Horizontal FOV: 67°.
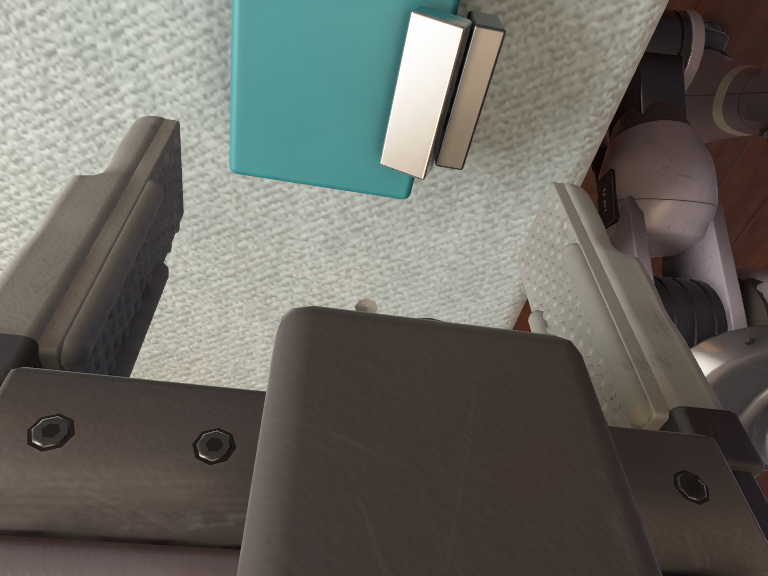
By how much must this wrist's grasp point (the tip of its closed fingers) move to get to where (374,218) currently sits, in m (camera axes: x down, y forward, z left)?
(-0.029, 0.292, 0.002)

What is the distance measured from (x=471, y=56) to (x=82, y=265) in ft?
0.803

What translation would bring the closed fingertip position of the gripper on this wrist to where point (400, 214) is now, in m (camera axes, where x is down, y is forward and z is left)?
(-0.032, 0.290, -0.018)

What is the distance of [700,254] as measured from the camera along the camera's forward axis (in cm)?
63.4

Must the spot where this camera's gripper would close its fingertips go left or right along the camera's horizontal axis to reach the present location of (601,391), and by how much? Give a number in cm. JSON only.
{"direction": "right", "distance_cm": 4.9}

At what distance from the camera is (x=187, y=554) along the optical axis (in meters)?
0.059

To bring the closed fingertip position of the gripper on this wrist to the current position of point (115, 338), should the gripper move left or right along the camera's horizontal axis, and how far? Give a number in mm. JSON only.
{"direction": "left", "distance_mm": 46}

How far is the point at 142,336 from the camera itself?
12.0 centimetres

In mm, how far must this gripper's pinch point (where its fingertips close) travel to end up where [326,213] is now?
292

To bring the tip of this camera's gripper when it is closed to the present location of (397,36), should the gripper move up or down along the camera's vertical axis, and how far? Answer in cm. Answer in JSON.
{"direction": "up", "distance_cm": 10.2}

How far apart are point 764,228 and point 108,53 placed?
1535 mm

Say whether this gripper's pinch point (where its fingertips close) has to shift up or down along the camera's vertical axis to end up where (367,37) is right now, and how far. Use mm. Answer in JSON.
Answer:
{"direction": "up", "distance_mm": 101}

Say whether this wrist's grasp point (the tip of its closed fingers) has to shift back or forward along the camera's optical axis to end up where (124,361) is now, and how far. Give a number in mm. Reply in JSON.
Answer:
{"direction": "back", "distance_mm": 43}

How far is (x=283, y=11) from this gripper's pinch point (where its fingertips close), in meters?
0.173

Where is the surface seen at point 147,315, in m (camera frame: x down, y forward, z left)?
(0.006, 0.124, 0.050)

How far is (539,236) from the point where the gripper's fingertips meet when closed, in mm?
48

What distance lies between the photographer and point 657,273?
1516mm

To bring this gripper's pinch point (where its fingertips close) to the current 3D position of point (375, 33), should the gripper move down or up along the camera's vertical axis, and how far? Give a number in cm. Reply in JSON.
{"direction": "up", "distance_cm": 10.3}

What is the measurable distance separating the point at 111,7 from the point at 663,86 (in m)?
0.584

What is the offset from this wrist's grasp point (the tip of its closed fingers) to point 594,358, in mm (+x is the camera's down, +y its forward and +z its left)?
(39, -37, -48)
